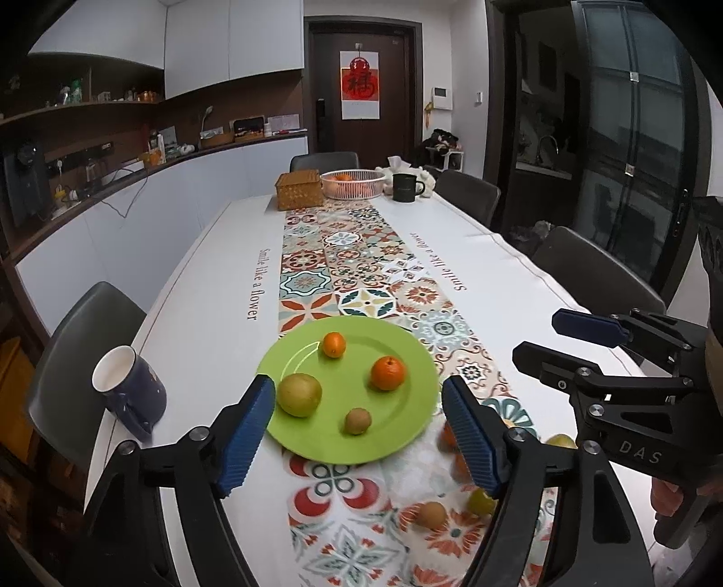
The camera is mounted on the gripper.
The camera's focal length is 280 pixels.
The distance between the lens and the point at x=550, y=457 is 6 cm.
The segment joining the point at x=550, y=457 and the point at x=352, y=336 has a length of 33 cm.
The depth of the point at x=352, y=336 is 39 cm.
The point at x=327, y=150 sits 213 cm from the camera.
